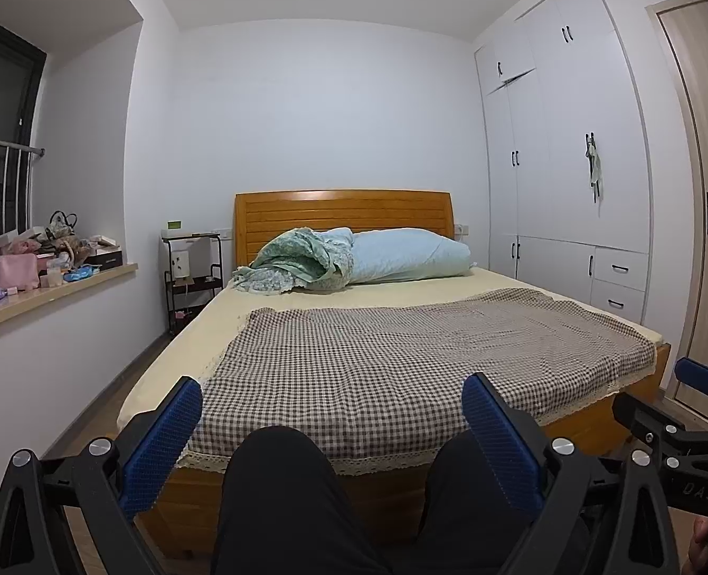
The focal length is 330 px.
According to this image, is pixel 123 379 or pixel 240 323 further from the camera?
pixel 123 379

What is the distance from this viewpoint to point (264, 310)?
1.149 metres

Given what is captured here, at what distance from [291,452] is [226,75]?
9.202 ft

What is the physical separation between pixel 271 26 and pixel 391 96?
126.8 cm

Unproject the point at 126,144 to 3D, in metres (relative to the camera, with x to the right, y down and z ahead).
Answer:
(-1.354, -0.877, 1.471)

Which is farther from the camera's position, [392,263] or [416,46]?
[416,46]

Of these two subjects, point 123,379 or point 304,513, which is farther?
point 123,379

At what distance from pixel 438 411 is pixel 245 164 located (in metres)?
2.323

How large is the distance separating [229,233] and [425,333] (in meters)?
1.893

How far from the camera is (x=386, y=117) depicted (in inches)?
97.25

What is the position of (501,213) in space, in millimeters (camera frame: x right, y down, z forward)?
(1305, -644, 2620)

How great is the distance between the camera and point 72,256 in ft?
3.993

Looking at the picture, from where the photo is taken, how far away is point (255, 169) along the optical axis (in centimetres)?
233.5

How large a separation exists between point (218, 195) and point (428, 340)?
204.8cm

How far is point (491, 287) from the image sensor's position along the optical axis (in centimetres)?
169.5

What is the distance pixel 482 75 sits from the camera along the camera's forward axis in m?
2.472

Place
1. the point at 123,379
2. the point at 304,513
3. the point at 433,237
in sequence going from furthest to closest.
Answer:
the point at 433,237, the point at 123,379, the point at 304,513

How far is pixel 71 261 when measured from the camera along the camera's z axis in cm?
119.0

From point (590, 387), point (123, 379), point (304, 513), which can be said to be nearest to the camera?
point (304, 513)

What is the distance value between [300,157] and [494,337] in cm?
204.8

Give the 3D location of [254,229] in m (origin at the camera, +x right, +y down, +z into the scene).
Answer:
(-0.747, -0.442, 2.352)

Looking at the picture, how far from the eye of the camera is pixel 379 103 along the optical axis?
7.990 feet

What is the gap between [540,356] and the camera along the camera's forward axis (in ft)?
2.585
